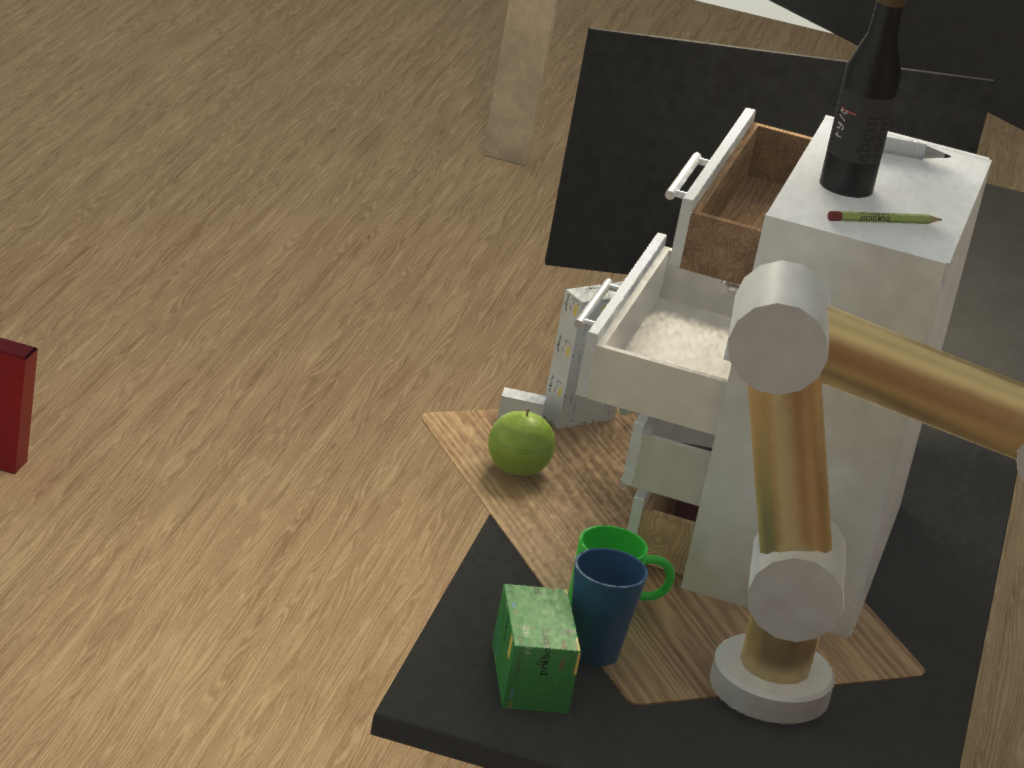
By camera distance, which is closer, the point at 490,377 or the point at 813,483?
the point at 813,483

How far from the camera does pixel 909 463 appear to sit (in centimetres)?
320.6

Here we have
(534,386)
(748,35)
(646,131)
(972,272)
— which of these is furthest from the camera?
(748,35)

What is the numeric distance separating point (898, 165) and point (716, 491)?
1.392 feet

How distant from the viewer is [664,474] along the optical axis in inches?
117.82

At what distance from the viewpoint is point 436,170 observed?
6099mm

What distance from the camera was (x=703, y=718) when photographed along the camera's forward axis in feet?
9.189

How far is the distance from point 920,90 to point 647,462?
2.246 feet

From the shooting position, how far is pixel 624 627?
283.6 centimetres

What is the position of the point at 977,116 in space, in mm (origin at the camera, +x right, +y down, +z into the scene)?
(588, -338, 3376)

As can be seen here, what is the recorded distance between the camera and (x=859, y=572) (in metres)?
2.953

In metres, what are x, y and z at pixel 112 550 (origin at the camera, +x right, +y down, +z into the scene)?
(-0.662, 0.276, 4.426)

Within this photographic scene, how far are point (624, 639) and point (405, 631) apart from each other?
1.532 meters

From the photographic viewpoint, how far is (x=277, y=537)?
14.926 feet

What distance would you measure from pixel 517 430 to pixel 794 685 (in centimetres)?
51.9

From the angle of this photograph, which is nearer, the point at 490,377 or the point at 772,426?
the point at 772,426

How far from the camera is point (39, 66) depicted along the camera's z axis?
20.550 ft
